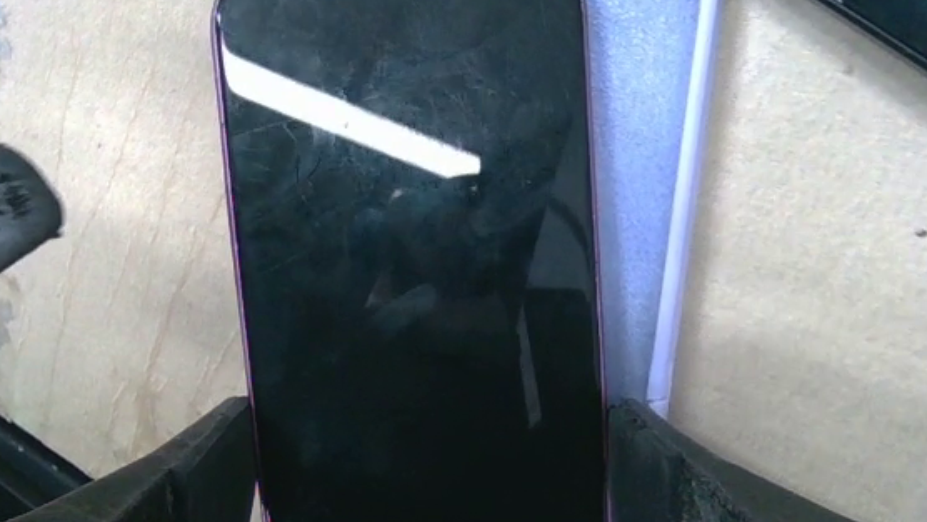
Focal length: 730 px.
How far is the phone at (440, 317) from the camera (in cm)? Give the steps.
True span: about 6.9 cm
Edge pixels: (245, 331), (598, 306)
Span in pixels = sqrt((598 - 245)^2 + (331 - 306)^2) = 354 px
Depth = focal length * true span / span in pixels = 730 * 6.9 / 354 = 14.2 cm
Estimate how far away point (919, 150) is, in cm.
12.2
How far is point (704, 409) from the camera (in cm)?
15.0
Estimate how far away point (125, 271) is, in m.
0.230
